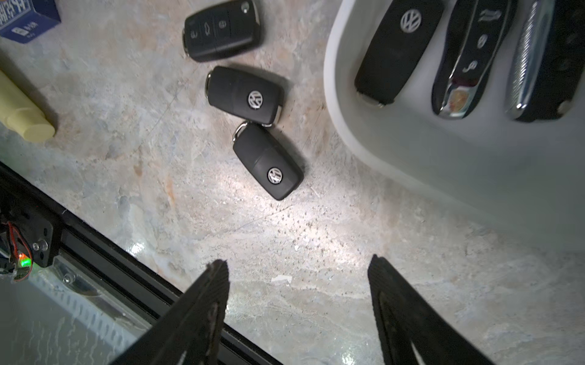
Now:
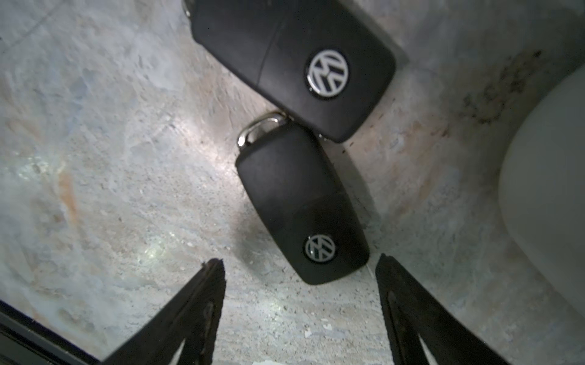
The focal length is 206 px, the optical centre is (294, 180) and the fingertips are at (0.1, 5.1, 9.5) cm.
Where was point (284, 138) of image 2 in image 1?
[248, 131]
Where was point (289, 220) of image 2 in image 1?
[258, 165]
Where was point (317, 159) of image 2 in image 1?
[264, 136]
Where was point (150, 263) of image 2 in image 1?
[207, 220]
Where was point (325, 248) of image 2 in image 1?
[277, 175]
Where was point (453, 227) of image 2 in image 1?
[349, 153]
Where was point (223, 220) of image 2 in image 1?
[237, 184]
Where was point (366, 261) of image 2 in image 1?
[301, 180]
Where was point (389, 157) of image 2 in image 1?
[302, 127]
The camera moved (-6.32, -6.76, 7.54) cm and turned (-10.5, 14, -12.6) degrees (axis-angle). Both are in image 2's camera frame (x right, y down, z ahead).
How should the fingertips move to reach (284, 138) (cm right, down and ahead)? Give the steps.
In image 1: (248, 131)
Lens distortion: small
With the camera's turn undone = (248, 131) rotated by (10.5, -14, 12.6) degrees = (204, 66)
Disparity in x = 204 - 284 = -80 px
Pixels from centre = 204 - 294 = -90 px
Depth = (focal length * move right - pixels from centre * move ahead) / disparity = (206 * (-6.32) - (-90) * 7.54) / (-80) = (-1301.92 - (-678.6)) / (-80) = -623.32 / (-80) = 7.8 cm
Right of the camera = (x - centre x) * depth / focal length = (284 - 294) * 7.8 / 206 = -0.4 cm
Down from the camera = (y - centre y) * depth / focal length = (138 - 180) * 7.8 / 206 = -1.6 cm
Offset = (right, down, depth) - fingertips = (-0.4, -1.6, 7.8) - (0.1, 5.1, 9.5) = (-0.5, -6.7, -1.7) cm
If I closed now, would that point be between the fingertips? no
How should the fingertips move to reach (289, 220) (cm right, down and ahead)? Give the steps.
In image 1: (258, 165)
Lens distortion: small
With the camera's turn undone = (258, 165) rotated by (10.5, -14, 12.6) degrees = (210, 109)
Disparity in y = 109 - 220 = -111 px
Pixels from centre = 109 - 180 = -71 px
Depth = (focal length * move down - pixels from centre * move ahead) / disparity = (206 * (-6.76) - (-71) * 7.54) / (-111) = (-1392.56 - (-535.34)) / (-111) = -857.22 / (-111) = 7.7 cm
Right of the camera = (x - centre x) * depth / focal length = (289 - 294) * 7.7 / 206 = -0.2 cm
Down from the camera = (y - centre y) * depth / focal length = (220 - 180) * 7.7 / 206 = 1.5 cm
Offset = (right, down, depth) - fingertips = (-0.2, 1.5, 7.7) - (0.1, 5.1, 9.5) = (-0.3, -3.6, -1.8) cm
If I closed now, would that point be between the fingertips? no
